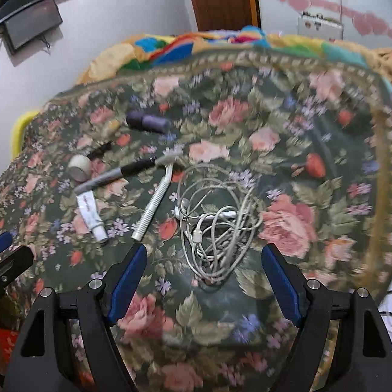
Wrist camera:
<question>The spot at pixel (201, 117) vs the spot at pixel (302, 308): how much deeper into the scene is the first?</question>
<answer>19.2 cm</answer>
<question>Guess how far the bed at (284, 135) is from the lens.</question>
<answer>19.0 cm</answer>
<question>What's the distance to the spot at pixel (210, 114) from the camera position?</question>
<answer>24.3 cm</answer>
<question>Looking at this photo, what's the depth of the spot at pixel (189, 178)?</question>
<answer>20.0 cm</answer>
<question>What distance is the spot at pixel (143, 323) from the camera at?</question>
<answer>12.9 cm</answer>
<question>Could you estimate how far the spot at pixel (165, 355) is from the camera?</question>
<answer>11.0 cm</answer>
<question>Checking: how far is the spot at pixel (209, 316) from my camera right now?</question>
<answer>12.5 cm</answer>
